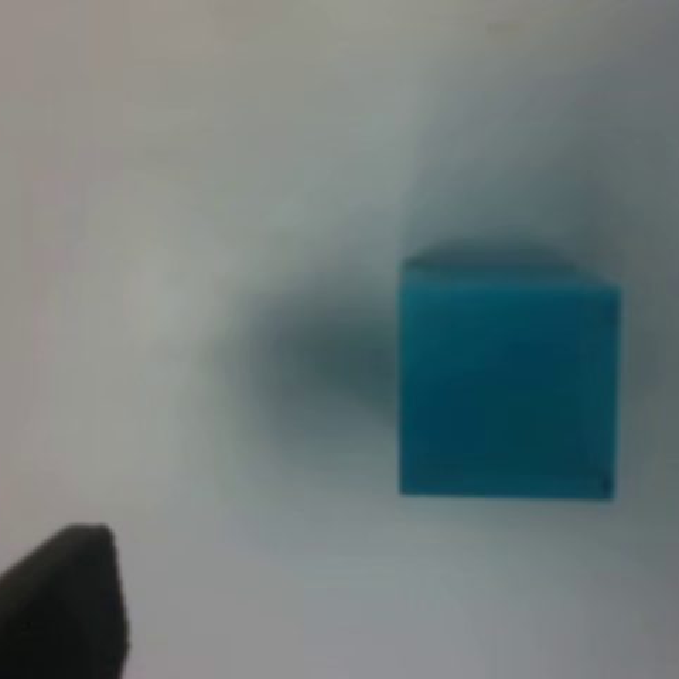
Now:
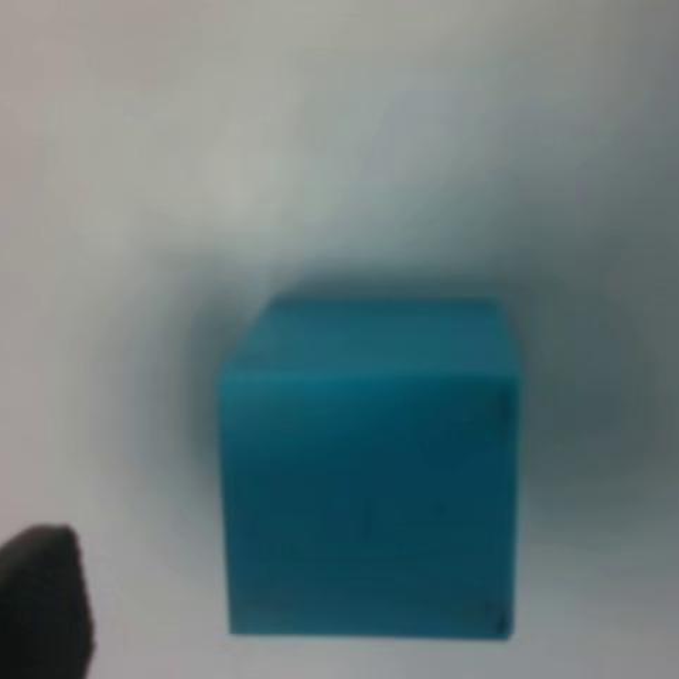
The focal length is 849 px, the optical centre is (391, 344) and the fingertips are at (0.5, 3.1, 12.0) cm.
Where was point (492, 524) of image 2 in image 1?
[601, 406]
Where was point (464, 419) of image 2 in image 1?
[582, 325]
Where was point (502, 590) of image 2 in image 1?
[607, 458]
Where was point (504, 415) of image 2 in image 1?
[610, 318]
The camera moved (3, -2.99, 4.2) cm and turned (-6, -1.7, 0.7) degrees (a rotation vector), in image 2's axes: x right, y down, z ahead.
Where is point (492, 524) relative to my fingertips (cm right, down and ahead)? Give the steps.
In image 1: (601, 406)
Lens distortion: small
Corrected for the turn = (601, 406) rotated by (6, 1.7, -0.7) degrees = (628, 314)
Disparity in y = 314 − 524 = -210 px
Pixels from centre = 314 − 344 = -30 px
Depth = (focal length × move down − pixels from centre × move ahead) ÷ disparity = (849 × (-2.99) − (-30) × 4.2) ÷ (-210) = (-2538.51 − (-126)) ÷ (-210) = -2412.51 ÷ (-210) = 11.5 cm
Right of the camera = (x − centre x) × depth ÷ focal length = (492 − 391) × 11.5 ÷ 849 = 1.4 cm
Down from the camera = (y − centre y) × depth ÷ focal length = (524 − 344) × 11.5 ÷ 849 = 2.4 cm
Offset = (right, down, depth) − fingertips = (1.4, 2.4, 11.5) − (0.5, 3.1, 12.0) = (0.9, -0.7, -0.5) cm
Would the fingertips close on that exact spot? yes
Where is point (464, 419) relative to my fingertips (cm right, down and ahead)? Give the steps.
In image 1: (582, 325)
Lens distortion: small
Corrected for the turn = (582, 325) rotated by (6, 1.7, -0.7) degrees = (610, 233)
Disparity in y = 233 − 419 = -186 px
Pixels from centre = 233 − 344 = -111 px
Depth = (focal length × move down − pixels from centre × move ahead) ÷ disparity = (849 × (-2.99) − (-111) × 4.2) ÷ (-186) = (-2538.51 − (-466.2)) ÷ (-186) = -2072.31 ÷ (-186) = 11.1 cm
Right of the camera = (x − centre x) × depth ÷ focal length = (464 − 391) × 11.1 ÷ 849 = 1.0 cm
Down from the camera = (y − centre y) × depth ÷ focal length = (419 − 344) × 11.1 ÷ 849 = 1.0 cm
Offset = (right, down, depth) − fingertips = (1.0, 1.0, 11.1) − (0.5, 3.1, 12.0) = (0.5, -2.1, -0.9) cm
Would the fingertips close on that exact spot? no
